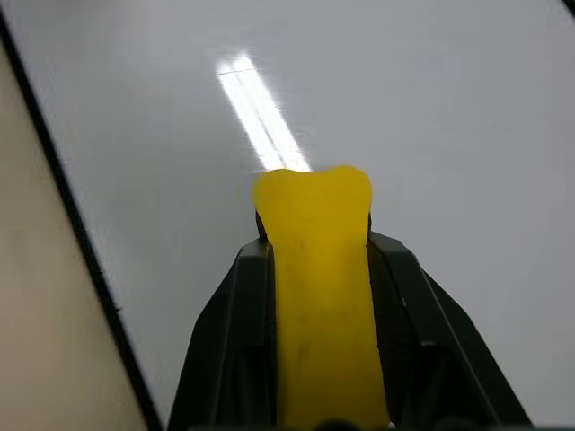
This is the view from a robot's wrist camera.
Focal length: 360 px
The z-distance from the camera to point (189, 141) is 0.126 m.
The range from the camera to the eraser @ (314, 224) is 0.091 m.
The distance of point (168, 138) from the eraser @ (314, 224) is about 0.066 m.
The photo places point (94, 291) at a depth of 0.118 m.
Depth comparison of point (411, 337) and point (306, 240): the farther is point (306, 240).
